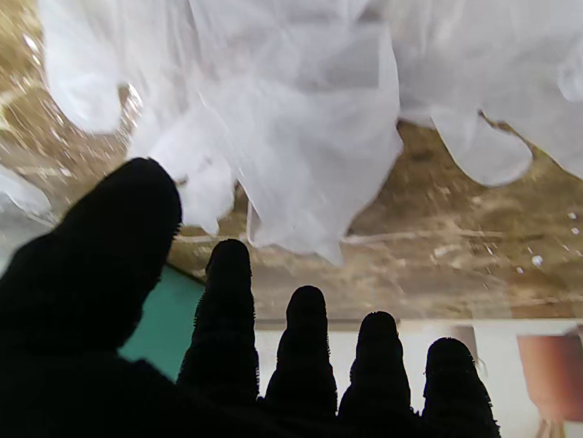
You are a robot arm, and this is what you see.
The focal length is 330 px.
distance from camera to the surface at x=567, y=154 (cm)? around 16.7 centimeters
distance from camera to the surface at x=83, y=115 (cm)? around 18.4 centimeters
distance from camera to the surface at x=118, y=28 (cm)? around 13.9 centimeters
